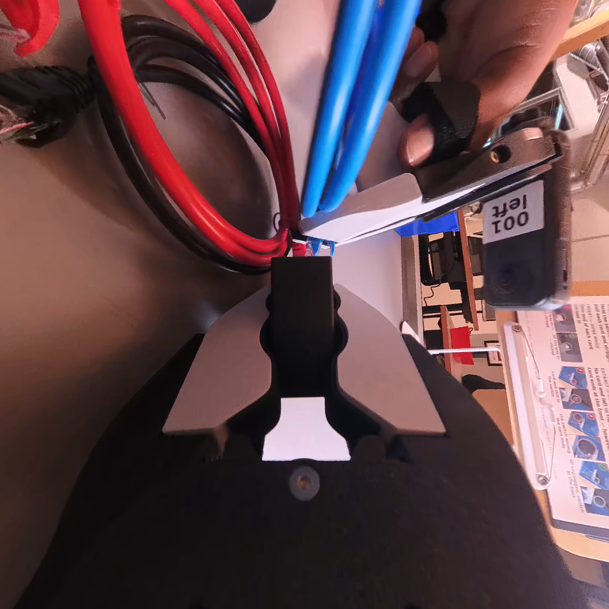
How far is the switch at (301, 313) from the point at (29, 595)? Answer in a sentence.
From the switch at (301, 313) to the point at (29, 595) it is 8.0 centimetres.

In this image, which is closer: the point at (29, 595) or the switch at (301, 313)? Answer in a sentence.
Between the point at (29, 595) and the switch at (301, 313), the one more in the foreground is the point at (29, 595).

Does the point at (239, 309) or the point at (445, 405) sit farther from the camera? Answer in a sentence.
Of the point at (239, 309) and the point at (445, 405), the more remote from the camera is the point at (239, 309).

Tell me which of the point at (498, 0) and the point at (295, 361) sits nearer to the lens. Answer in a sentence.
Depth-wise, of the point at (498, 0) and the point at (295, 361), the nearer is the point at (295, 361).

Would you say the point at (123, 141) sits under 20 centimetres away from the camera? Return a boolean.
True

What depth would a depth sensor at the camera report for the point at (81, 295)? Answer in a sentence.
The distance from the camera to the point at (81, 295) is 8.7 centimetres.

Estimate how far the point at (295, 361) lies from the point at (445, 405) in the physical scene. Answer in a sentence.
The real-world distance between the point at (445, 405) and the point at (295, 361) is approximately 4.8 centimetres.

